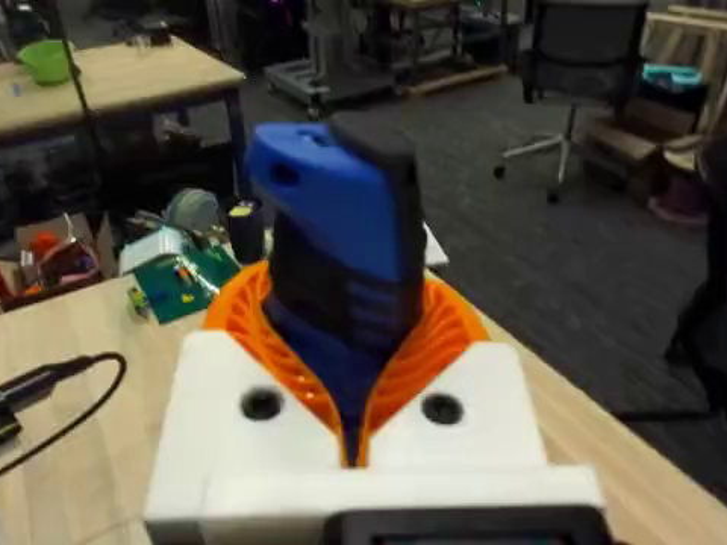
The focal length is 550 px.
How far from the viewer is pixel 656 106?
108.86 inches

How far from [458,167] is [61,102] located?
1.98 meters

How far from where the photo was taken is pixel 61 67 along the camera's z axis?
6.254ft

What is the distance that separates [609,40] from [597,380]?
4.638 feet

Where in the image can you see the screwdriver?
[336, 273]

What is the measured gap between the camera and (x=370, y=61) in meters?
4.24

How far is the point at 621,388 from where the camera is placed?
1765mm

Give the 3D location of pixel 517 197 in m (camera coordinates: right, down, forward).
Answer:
(0.757, -0.372, 2.778)

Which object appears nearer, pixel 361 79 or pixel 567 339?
pixel 567 339

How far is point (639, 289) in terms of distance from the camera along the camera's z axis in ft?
7.16

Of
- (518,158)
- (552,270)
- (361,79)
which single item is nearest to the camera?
(552,270)

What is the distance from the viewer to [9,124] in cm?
161.5

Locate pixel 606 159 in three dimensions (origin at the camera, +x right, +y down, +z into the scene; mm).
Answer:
(1215, -567, 2833)

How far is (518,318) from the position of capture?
2036mm

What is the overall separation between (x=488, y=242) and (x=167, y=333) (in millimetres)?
1847

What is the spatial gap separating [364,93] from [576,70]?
5.664 ft

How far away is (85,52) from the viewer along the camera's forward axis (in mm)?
2289

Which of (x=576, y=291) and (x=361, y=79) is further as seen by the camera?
(x=361, y=79)
